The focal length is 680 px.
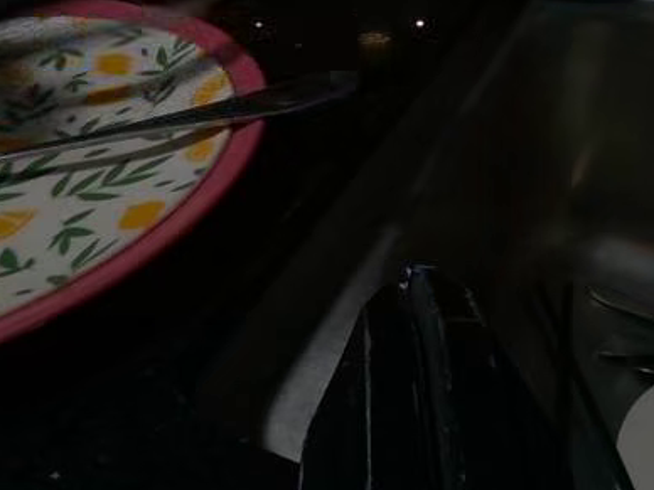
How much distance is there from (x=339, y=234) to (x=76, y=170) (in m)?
0.086

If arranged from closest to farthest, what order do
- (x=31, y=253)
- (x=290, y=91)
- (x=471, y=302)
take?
(x=471, y=302) → (x=31, y=253) → (x=290, y=91)

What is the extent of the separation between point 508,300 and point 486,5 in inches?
6.70

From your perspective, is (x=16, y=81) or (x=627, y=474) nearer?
(x=16, y=81)

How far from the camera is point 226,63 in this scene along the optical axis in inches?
10.05

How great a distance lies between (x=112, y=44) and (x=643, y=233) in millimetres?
341

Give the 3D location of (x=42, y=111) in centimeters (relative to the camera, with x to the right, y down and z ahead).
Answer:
(-10.4, -4.9, 25.0)

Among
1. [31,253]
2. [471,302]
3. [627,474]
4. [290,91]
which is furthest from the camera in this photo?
[627,474]

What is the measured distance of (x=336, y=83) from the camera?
28.4 centimetres

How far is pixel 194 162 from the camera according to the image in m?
0.205

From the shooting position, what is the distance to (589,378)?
1.409ft

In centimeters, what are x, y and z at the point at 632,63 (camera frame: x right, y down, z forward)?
(18.3, -10.9, 39.1)

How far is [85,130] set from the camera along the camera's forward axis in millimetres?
238

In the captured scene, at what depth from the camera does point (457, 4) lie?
1.192ft

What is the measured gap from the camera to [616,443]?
0.391 metres

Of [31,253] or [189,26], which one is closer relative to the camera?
[31,253]

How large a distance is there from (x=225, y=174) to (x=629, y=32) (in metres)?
0.302

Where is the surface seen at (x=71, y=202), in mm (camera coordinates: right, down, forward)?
(-74, -13, 201)

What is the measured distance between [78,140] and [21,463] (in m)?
0.113

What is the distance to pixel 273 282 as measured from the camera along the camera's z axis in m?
0.201

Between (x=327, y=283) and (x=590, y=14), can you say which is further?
(x=590, y=14)

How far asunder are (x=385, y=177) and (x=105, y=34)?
0.133m

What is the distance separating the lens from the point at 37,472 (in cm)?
14.3
